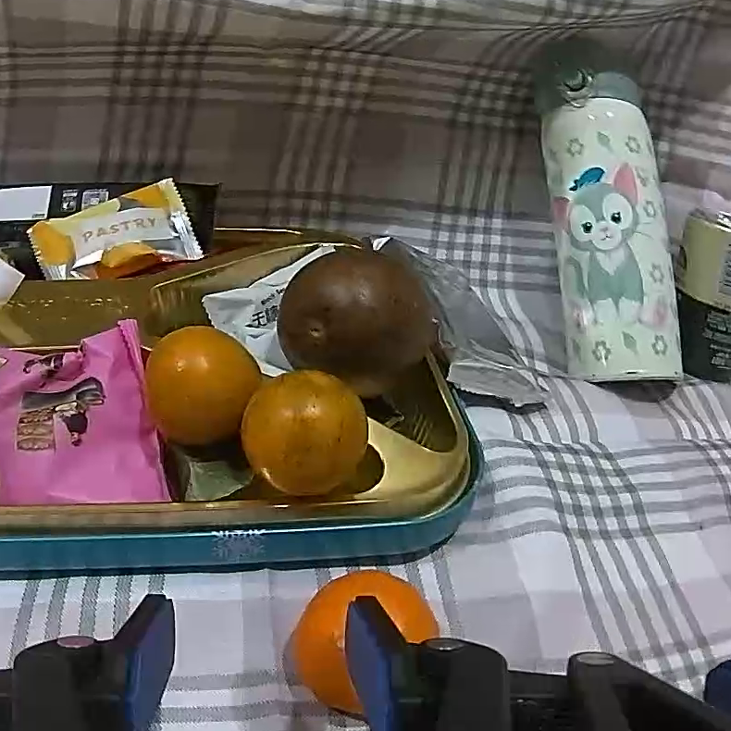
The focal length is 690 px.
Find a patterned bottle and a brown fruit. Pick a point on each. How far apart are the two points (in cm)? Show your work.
Patterned bottle: pixel (615, 263), depth ≈ 30.1 cm
Brown fruit: pixel (353, 313), depth ≈ 24.3 cm
Difference across the image ≈ 14.8 cm
Depth difference = 30.1 - 24.3 = 5.8 cm
Total distance = √(difference across the image² + depth difference²) = √(14.8² + 5.8²) = 15.9 cm
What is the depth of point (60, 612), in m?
0.21
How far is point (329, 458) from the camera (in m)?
0.20
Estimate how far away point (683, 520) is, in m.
0.26
